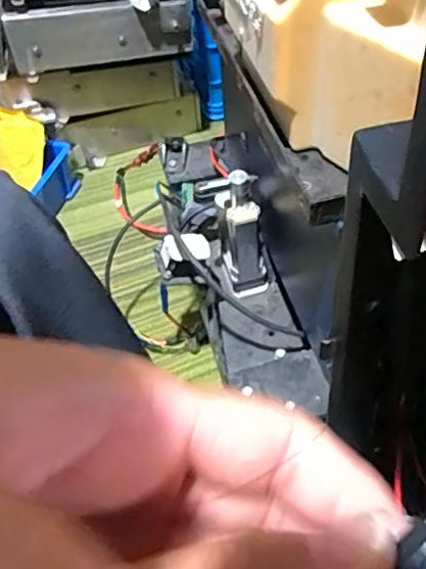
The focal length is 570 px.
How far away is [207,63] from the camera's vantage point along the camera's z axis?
1.00m

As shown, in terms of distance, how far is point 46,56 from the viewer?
819mm

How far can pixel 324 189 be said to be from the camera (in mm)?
400

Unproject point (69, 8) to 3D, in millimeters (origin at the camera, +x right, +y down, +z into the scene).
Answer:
(-201, -391, 790)

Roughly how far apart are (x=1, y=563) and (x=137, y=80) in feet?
3.03

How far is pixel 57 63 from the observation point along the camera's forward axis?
82.9cm

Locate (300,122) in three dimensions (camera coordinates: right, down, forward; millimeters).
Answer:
(63, -117, 393)

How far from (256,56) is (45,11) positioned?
526 mm

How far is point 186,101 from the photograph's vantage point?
100.2cm

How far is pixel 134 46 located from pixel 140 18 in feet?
0.14

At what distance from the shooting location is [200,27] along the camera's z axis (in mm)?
959

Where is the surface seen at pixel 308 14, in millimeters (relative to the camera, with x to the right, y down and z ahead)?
(58, -167, 329)

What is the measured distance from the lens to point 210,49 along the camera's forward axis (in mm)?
977

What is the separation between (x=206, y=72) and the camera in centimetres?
101.6

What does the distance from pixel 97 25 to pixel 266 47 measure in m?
0.53

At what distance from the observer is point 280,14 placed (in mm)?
334
